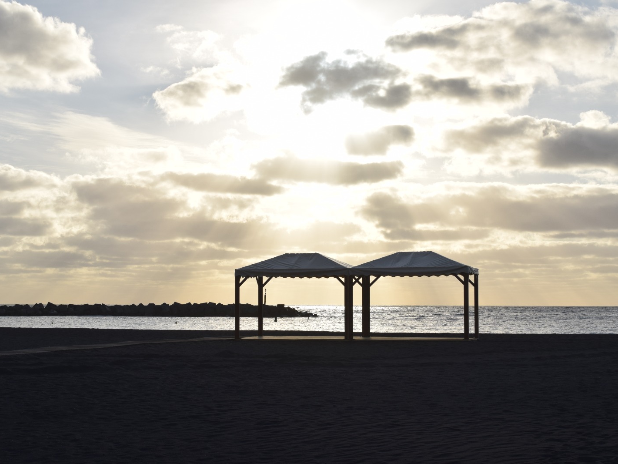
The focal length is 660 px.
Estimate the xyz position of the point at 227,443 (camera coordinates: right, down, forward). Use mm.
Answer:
(-876, 2261, 7009)

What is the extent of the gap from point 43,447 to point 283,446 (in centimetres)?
251

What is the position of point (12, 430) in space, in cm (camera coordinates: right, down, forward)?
(-349, 233, 765)

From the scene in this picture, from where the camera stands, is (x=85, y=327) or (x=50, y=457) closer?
(x=50, y=457)

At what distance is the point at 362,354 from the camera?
18115 millimetres

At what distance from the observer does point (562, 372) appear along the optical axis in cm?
1411

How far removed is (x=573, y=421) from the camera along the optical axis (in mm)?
8318

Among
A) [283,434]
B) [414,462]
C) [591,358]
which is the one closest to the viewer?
[414,462]

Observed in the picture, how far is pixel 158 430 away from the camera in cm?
773

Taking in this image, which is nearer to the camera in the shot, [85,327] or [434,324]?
[85,327]

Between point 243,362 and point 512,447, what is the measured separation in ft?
32.1

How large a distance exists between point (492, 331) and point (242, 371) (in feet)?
96.2

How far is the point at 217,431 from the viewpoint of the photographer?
7692 millimetres

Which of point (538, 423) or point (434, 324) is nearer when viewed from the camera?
point (538, 423)

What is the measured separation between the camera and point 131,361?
15.4 meters

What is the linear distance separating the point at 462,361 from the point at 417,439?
32.1 feet

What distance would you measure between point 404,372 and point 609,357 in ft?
23.9

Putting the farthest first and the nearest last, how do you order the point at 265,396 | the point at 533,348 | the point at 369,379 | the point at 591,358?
1. the point at 533,348
2. the point at 591,358
3. the point at 369,379
4. the point at 265,396

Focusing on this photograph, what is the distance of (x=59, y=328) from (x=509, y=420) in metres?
32.8

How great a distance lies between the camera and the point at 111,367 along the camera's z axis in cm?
1413

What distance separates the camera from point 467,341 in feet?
77.8

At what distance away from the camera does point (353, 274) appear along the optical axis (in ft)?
73.4

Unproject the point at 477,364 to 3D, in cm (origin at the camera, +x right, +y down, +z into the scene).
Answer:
(400, 316, 1567)
